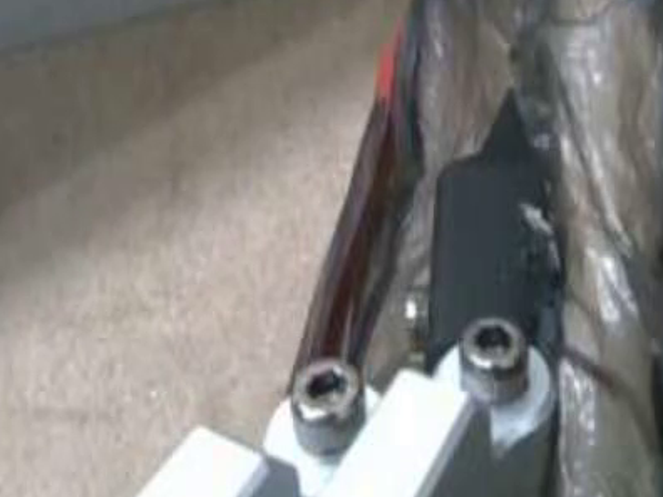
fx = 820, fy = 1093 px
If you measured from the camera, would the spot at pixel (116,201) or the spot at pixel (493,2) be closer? spot at pixel (493,2)
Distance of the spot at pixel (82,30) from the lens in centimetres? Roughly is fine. 71
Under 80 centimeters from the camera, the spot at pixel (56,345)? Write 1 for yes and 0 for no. 1
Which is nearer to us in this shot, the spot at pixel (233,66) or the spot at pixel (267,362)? spot at pixel (267,362)
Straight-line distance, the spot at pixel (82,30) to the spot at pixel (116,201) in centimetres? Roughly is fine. 13
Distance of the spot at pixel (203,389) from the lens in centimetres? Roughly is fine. 56
